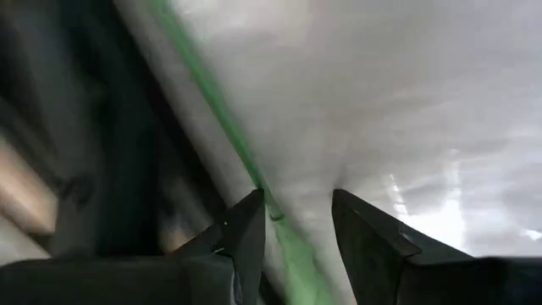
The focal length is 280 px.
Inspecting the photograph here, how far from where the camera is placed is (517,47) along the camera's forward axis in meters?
0.069

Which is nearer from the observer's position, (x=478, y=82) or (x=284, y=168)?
(x=478, y=82)

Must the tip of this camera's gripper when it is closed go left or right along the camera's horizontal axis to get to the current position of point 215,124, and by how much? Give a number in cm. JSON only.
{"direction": "left", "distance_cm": 3.1}

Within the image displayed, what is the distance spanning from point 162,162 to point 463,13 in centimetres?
10.8

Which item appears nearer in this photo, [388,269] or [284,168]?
[388,269]

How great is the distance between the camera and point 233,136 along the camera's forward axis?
10.1 centimetres

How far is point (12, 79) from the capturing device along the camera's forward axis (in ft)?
0.339

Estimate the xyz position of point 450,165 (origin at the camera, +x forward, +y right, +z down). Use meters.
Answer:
(0.091, 0.059, 0.003)

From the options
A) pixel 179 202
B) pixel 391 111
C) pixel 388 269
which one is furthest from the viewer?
pixel 179 202

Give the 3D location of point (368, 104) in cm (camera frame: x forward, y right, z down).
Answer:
(8.5, 2.9, -1.6)

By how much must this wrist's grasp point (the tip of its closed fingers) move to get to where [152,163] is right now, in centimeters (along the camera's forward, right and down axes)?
(0.0, -5.9, -1.6)

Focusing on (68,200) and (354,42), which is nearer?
(354,42)

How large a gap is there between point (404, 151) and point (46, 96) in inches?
5.25

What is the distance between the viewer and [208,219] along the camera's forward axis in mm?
118

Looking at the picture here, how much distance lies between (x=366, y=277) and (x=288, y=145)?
0.048 metres

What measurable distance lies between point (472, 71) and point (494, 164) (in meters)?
0.034

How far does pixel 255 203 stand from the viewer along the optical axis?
91mm

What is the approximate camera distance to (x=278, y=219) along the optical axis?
0.390ft

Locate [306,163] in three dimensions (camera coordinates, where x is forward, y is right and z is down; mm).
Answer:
(100, 12, 3)

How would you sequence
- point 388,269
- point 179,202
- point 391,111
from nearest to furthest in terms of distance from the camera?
point 388,269, point 391,111, point 179,202

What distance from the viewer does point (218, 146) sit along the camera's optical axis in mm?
105

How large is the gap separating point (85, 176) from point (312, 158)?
95 mm

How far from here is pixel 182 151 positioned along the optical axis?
0.108 metres

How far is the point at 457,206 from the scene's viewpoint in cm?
10.0

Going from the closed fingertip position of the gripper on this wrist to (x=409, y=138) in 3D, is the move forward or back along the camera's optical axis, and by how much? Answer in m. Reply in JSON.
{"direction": "back", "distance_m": 0.021}

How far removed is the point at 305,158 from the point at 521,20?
0.068 m

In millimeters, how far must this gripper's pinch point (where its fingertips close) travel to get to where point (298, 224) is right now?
13
